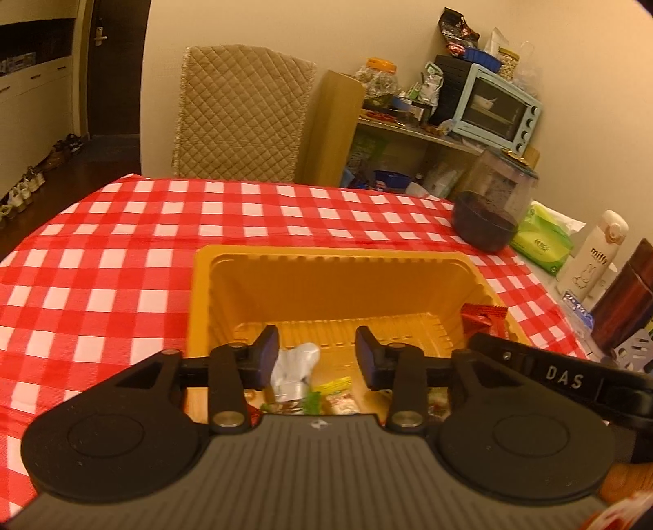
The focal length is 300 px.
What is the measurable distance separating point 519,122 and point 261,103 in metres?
1.06

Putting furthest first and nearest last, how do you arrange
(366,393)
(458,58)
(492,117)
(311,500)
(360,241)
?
1. (492,117)
2. (458,58)
3. (360,241)
4. (366,393)
5. (311,500)

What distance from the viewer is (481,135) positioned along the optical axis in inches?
40.18

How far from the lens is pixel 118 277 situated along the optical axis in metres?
0.26

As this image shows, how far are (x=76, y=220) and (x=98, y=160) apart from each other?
2.32 metres

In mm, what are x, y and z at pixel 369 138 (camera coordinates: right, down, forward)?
(228, -526, 1261)

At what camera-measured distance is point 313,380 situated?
0.750ft

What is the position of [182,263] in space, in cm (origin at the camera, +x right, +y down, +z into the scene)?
(-14.1, 0.6, 29.4)

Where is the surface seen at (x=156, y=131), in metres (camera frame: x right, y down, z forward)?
(-0.660, -0.512, 1.039)

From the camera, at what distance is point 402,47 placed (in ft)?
3.33

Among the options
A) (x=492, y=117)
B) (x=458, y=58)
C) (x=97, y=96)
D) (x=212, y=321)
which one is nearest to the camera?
(x=212, y=321)

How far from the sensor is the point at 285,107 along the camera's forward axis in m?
0.91

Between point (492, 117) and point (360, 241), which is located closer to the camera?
point (360, 241)

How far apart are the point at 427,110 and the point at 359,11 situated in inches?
19.37

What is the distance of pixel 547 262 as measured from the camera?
475 millimetres

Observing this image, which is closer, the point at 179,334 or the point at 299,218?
the point at 179,334

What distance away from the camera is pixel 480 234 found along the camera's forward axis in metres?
0.45

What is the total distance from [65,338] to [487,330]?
1.109ft

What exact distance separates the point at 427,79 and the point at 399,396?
1.27 meters

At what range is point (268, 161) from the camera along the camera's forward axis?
1.00 m

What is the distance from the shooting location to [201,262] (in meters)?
0.22

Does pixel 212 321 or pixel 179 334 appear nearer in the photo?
pixel 212 321

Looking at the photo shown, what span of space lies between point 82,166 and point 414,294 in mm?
2588
